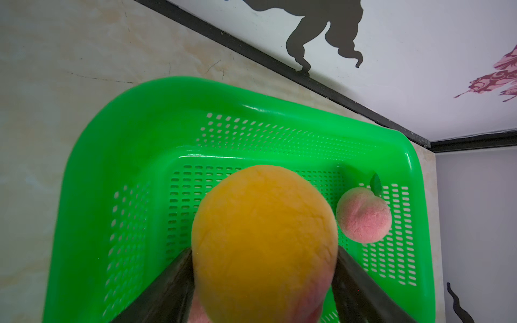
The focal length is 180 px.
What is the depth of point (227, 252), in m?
0.071
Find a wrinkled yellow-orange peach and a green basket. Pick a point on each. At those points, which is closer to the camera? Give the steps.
Wrinkled yellow-orange peach: at (264, 227), depth ≈ 7.4 cm
Green basket: at (180, 131), depth ≈ 14.7 cm
Comparison: 7.4 < 14.7
Answer: wrinkled yellow-orange peach
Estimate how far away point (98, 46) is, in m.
0.169
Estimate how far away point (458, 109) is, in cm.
39.8
